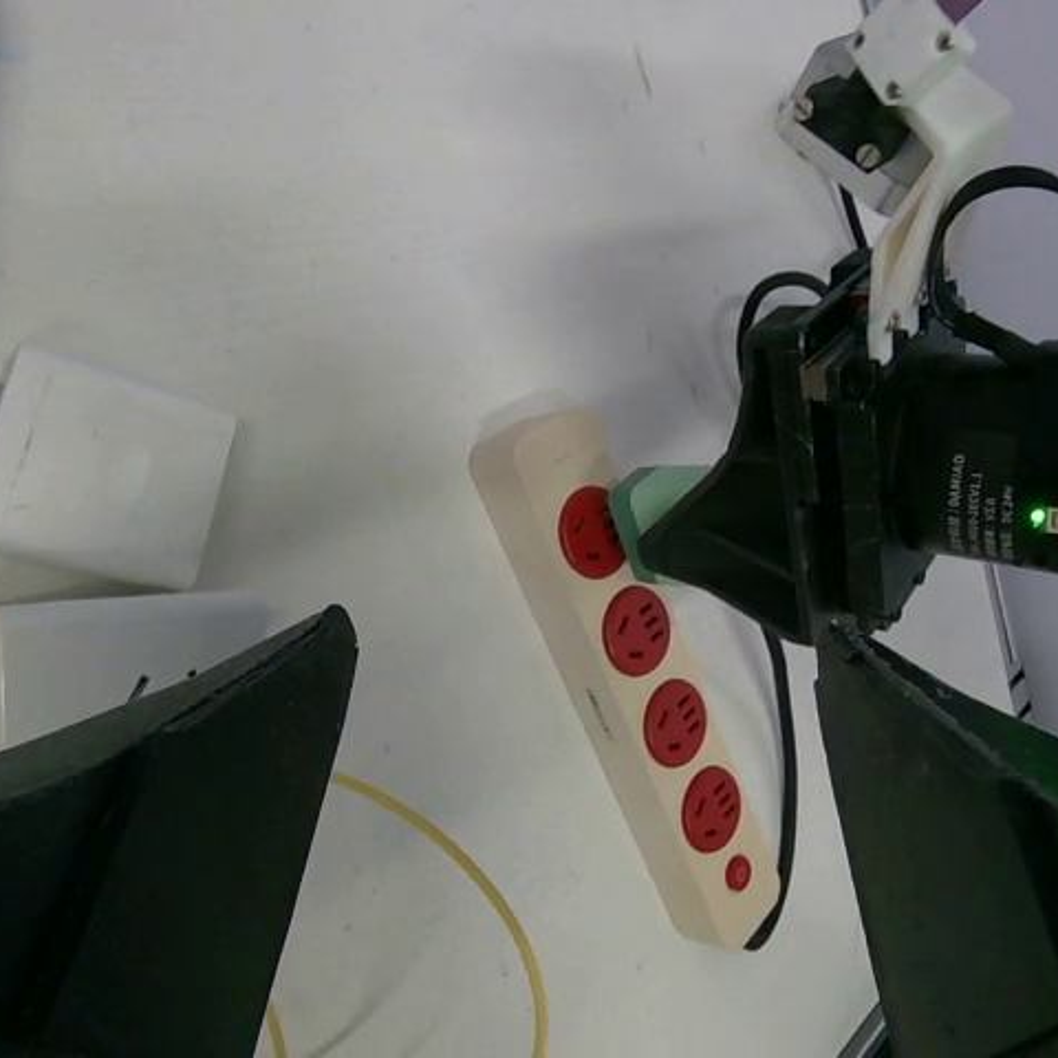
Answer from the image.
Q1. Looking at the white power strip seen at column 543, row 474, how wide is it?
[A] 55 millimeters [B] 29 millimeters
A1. [A]

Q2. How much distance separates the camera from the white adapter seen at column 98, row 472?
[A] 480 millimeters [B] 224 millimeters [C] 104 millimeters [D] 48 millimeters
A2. [B]

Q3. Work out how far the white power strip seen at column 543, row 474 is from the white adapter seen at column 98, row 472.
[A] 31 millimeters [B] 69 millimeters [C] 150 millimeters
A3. [C]

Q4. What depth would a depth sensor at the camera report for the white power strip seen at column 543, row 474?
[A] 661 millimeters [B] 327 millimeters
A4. [B]

